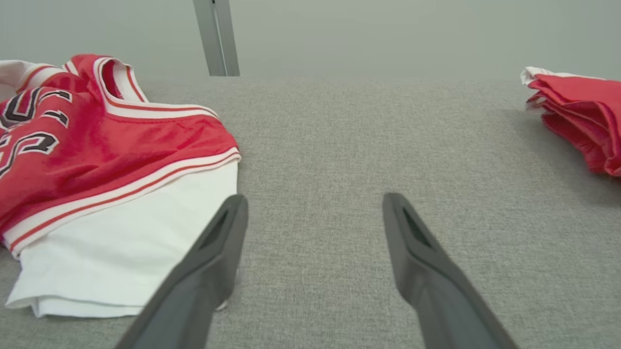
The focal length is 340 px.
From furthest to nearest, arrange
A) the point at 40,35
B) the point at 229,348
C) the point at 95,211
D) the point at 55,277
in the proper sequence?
the point at 40,35
the point at 95,211
the point at 55,277
the point at 229,348

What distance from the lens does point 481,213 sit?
0.235 m

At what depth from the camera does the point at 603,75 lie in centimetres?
75.9

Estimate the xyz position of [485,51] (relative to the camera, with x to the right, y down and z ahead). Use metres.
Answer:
(0.380, -0.267, 0.743)

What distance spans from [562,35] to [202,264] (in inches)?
35.45

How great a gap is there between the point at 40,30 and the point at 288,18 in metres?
0.587

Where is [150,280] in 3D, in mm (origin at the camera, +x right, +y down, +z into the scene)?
(-93, 62, 192)

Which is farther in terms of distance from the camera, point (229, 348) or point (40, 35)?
point (40, 35)

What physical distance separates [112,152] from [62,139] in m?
0.034

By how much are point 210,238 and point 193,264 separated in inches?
0.44

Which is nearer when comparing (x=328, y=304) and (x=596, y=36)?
(x=328, y=304)

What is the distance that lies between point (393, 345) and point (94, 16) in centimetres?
89.1

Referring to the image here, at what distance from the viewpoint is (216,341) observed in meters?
0.171

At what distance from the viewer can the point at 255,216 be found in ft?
0.763

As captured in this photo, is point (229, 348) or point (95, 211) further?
point (95, 211)

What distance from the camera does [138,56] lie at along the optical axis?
2.585 ft

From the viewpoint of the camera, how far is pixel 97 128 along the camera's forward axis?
0.941 feet

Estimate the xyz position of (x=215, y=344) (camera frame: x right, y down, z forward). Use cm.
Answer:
(-4.8, 8.7, 17.0)

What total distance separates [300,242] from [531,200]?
16.9cm

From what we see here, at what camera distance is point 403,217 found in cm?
9.4

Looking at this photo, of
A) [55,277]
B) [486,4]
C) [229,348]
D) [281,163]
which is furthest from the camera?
[486,4]

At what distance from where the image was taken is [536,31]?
2.337ft

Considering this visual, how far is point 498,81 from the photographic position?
423 mm
